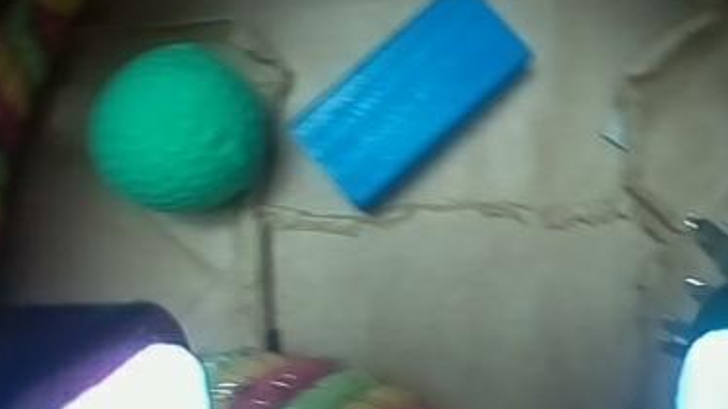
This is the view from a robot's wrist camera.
Operator: In a horizontally flipped copy of this photo, which side would the blue block located at (409, 94) be on compared with the green ball, right or left?
A. left
B. right
Robot: A
Operator: Suppose the frame were flipped horizontally; would the blue block located at (409, 94) then be leftward of the green ball?
A. yes
B. no
Robot: A
